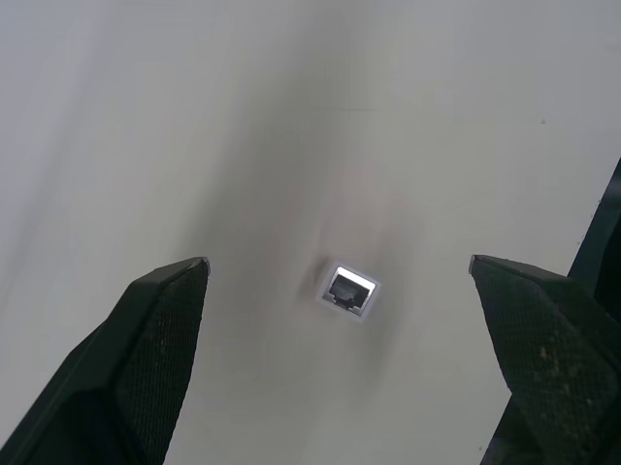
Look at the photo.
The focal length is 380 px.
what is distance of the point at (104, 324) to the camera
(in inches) 2.6 in.
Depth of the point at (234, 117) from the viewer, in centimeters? About 16.8 cm.
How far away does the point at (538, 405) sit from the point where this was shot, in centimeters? Looks like 7.2 cm.
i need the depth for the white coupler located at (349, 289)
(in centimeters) About 16.2 cm from the camera.
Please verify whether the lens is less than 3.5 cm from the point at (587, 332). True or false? false
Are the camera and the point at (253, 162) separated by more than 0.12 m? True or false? true
